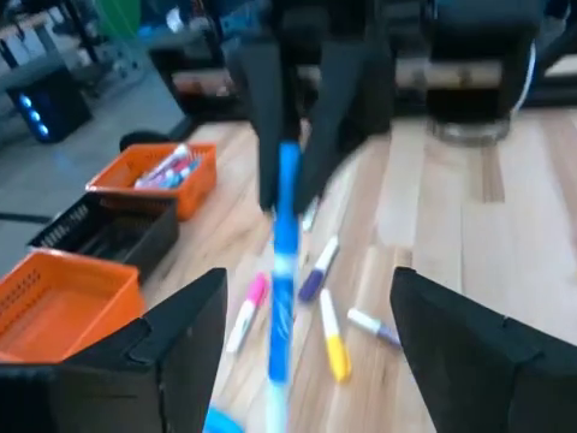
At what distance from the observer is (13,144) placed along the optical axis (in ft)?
10.943

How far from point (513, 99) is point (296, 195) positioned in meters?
0.112

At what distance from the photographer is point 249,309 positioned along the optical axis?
35.6cm

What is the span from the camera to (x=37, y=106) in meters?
3.048

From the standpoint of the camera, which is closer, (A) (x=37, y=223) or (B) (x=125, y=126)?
(A) (x=37, y=223)

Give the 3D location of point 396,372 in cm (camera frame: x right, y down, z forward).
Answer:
(8.1, 11.8, 29.5)

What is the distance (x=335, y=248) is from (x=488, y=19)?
0.899 ft

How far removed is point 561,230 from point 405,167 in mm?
185

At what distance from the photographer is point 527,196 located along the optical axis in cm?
41.7

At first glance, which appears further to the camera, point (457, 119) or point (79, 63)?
point (79, 63)

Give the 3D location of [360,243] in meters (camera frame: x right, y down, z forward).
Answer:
(0.075, 0.029, 0.410)

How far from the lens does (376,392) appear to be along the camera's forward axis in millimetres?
285

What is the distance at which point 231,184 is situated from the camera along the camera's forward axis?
1.802 feet

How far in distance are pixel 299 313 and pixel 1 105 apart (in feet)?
14.132

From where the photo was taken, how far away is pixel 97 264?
372mm

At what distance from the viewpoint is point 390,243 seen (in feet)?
1.319

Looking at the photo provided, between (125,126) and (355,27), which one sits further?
(125,126)

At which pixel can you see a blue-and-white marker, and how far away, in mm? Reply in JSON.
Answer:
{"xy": [283, 260], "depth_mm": 159}
